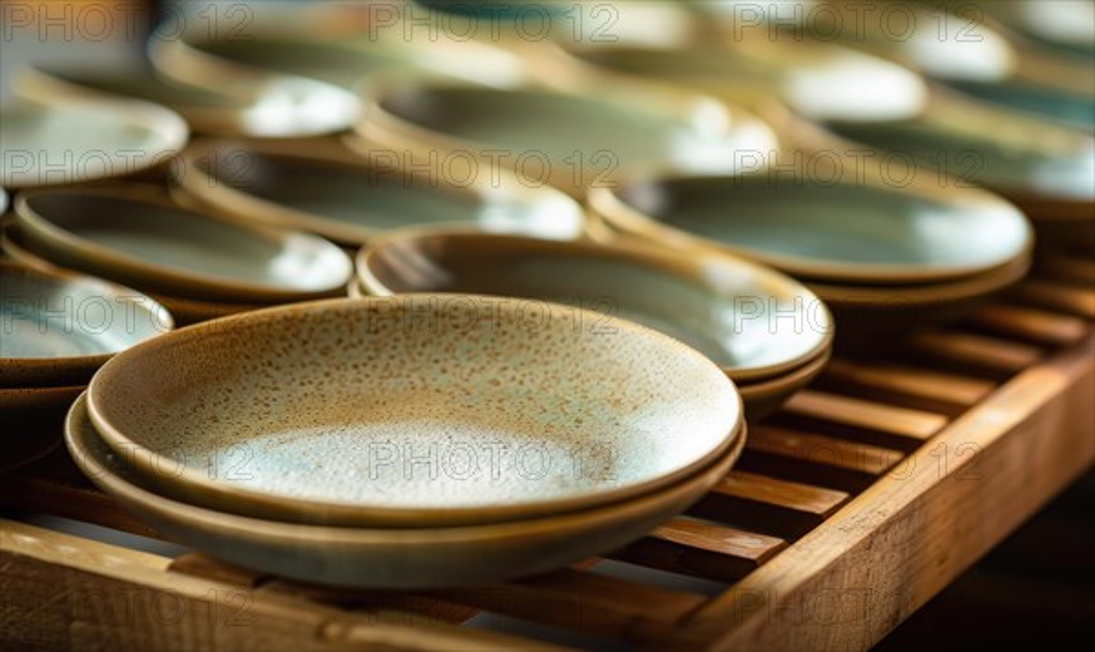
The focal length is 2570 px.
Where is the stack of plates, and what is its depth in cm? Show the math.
Position in the image: (406, 437)
Endpoints: (72, 442), (740, 431)
Apparent size = sqrt((740 - 72)**2 + (442 - 431)**2) = 668 px
Real size ~ 24.1 cm
Depth = focal length * real size / apparent size = 2570 * 24.1 / 668 = 92.7 cm
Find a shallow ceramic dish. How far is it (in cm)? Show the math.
Position in the image: (389, 546)
Endpoints: (83, 470), (723, 475)
Apparent size = sqrt((723 - 83)**2 + (475 - 470)**2) = 640 px
Real size ~ 20.3 cm
Depth = focal length * real size / apparent size = 2570 * 20.3 / 640 = 81.5 cm
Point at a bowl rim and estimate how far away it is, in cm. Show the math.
Position in the image: (362, 508)
Endpoints: (99, 431), (740, 431)
Apparent size = 740 - 99 = 641 px
Real size ~ 20.3 cm
Depth = focal length * real size / apparent size = 2570 * 20.3 / 641 = 81.4 cm
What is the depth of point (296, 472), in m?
0.90
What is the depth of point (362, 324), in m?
0.99
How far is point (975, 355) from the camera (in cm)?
116.9
